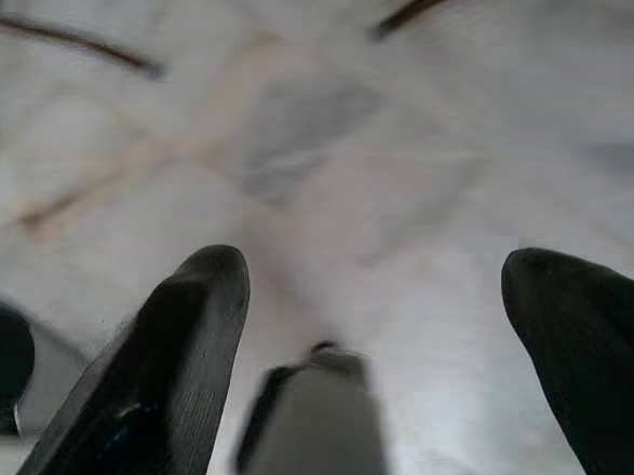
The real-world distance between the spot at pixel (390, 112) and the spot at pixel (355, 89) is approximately 7.0 centimeters.
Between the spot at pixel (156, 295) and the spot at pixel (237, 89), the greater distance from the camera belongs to the spot at pixel (237, 89).
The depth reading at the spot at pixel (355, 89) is 72.7 centimeters.
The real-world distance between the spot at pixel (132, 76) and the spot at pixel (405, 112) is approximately 47.7 centimeters.
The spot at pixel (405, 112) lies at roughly 72.0 centimeters from the camera.
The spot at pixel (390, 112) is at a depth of 72.0 centimeters.
